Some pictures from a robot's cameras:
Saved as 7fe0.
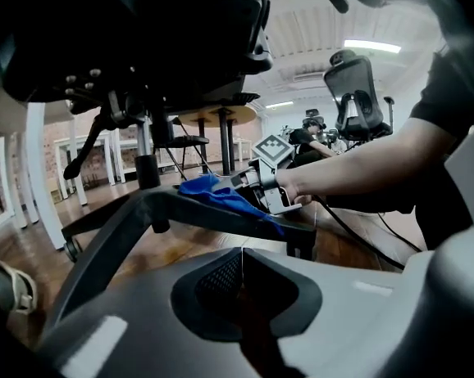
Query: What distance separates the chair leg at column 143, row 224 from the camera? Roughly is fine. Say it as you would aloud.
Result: one hundred ninety-one millimetres
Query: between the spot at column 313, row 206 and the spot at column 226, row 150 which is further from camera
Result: the spot at column 226, row 150
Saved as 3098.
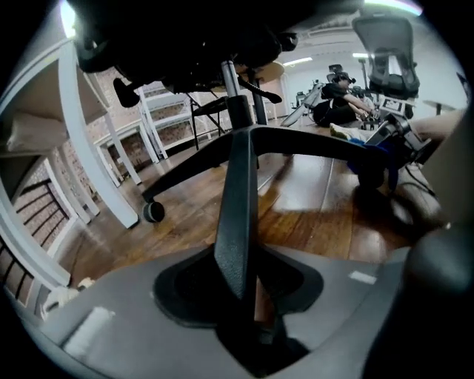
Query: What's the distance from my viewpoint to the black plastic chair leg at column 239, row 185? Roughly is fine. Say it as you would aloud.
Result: one hundred eighteen millimetres
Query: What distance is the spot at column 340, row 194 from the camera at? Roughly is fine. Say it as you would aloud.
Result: two hundred eleven millimetres
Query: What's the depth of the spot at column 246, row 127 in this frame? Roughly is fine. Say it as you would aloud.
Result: one hundred eighty millimetres
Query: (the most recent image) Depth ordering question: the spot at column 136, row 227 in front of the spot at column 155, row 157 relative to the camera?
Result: yes
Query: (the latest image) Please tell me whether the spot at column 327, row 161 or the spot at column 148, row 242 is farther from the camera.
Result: the spot at column 327, row 161
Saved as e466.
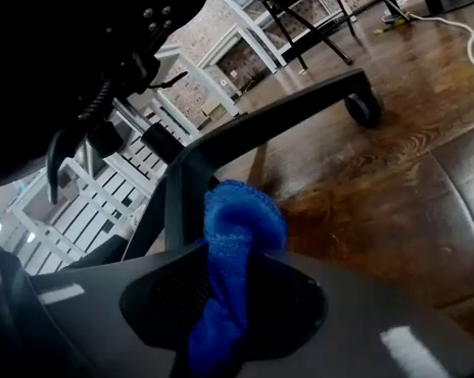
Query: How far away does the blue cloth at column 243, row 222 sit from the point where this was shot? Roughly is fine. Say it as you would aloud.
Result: one hundred one millimetres
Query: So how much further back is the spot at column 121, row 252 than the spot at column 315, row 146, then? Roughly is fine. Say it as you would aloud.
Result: two hundred sixteen millimetres
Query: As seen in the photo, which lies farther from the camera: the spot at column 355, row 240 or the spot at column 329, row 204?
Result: the spot at column 329, row 204
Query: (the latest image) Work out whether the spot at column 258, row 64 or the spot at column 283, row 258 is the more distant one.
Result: the spot at column 258, row 64
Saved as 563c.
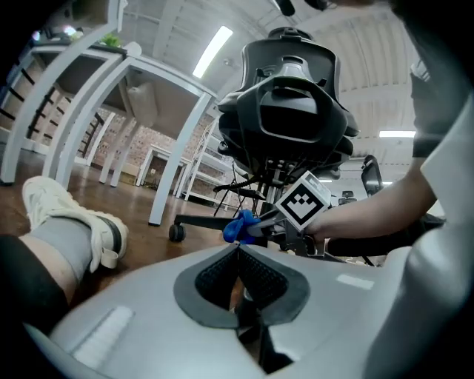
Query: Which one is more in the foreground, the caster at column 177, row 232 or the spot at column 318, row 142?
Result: the spot at column 318, row 142
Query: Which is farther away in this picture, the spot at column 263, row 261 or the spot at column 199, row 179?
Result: the spot at column 199, row 179
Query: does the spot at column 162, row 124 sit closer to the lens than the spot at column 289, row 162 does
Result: no
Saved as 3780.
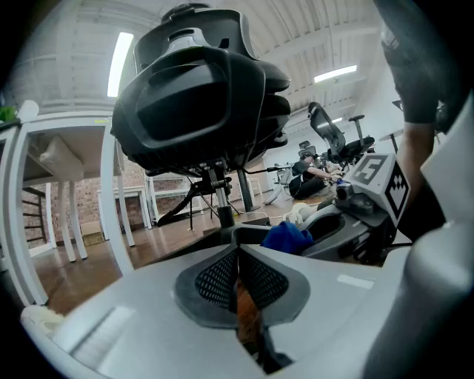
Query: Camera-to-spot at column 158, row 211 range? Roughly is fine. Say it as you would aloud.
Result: two thousand two hundred one millimetres
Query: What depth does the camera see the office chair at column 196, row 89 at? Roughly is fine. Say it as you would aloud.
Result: one hundred twenty-three millimetres
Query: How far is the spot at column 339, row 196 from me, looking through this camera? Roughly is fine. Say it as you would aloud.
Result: one hundred forty-five millimetres
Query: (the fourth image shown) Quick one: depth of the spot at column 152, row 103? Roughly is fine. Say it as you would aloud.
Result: five hundred fifty-three millimetres
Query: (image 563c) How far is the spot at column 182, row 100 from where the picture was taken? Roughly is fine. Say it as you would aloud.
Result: five hundred twenty-eight millimetres
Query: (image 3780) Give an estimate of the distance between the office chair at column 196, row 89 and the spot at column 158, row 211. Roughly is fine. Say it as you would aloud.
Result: two thousand seven hundred sixty-eight millimetres
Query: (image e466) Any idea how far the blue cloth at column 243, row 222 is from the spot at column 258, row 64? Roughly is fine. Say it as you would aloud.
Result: two thousand six hundred twenty-three millimetres
